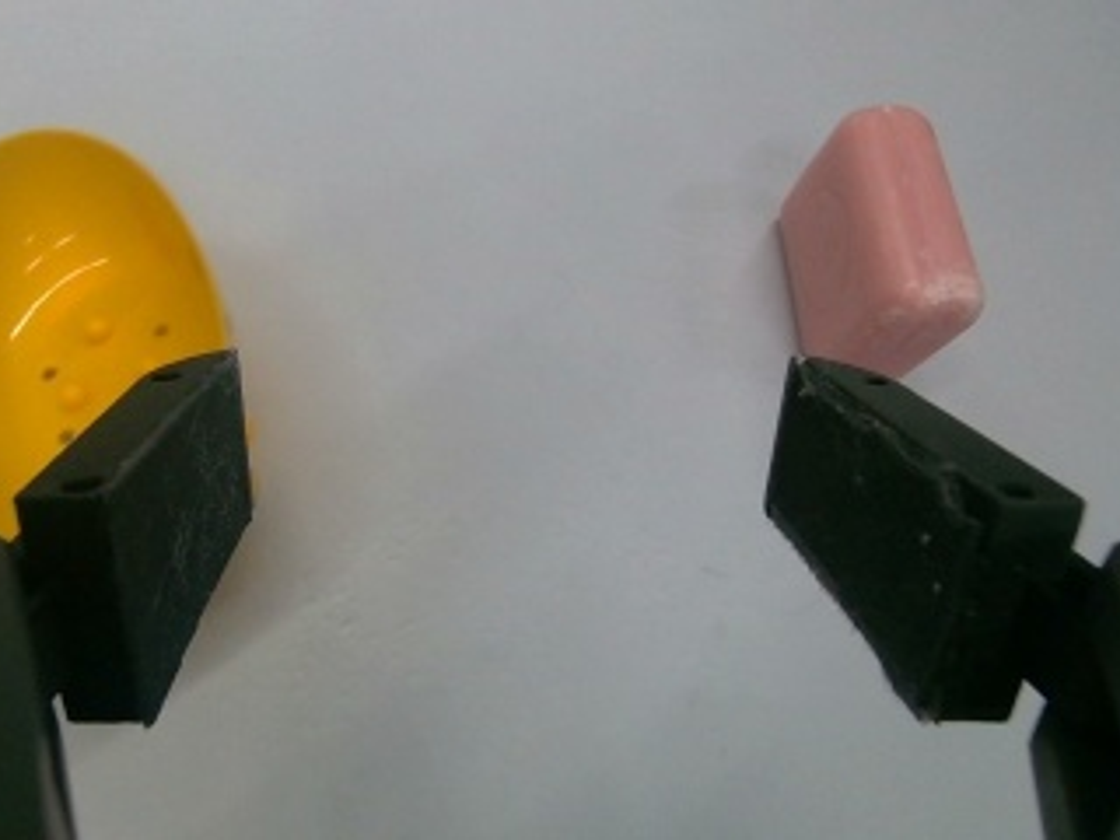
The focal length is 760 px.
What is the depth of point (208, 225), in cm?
26.0
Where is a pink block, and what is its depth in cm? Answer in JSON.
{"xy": [880, 239], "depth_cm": 21.5}
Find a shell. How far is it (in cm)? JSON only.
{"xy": [43, 306], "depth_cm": 21.0}
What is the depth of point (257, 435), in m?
0.230
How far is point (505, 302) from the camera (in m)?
0.256
